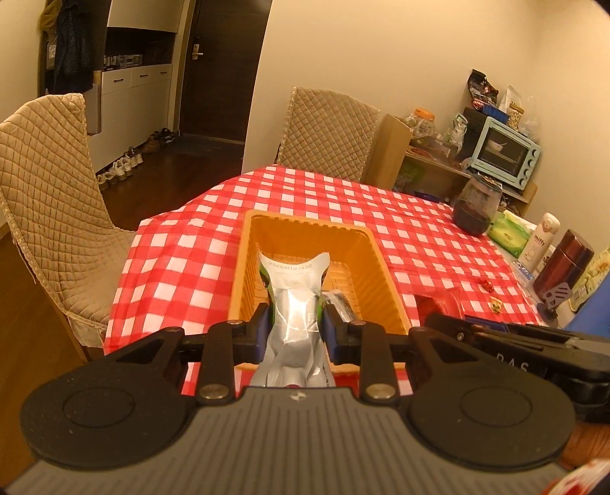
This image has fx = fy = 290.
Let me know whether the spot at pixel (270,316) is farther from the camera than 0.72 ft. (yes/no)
no
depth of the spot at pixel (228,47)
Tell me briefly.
The depth is 8 ft.
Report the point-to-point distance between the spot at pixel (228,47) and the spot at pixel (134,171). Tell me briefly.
~5 ft
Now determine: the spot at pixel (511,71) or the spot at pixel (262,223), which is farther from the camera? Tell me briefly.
the spot at pixel (511,71)
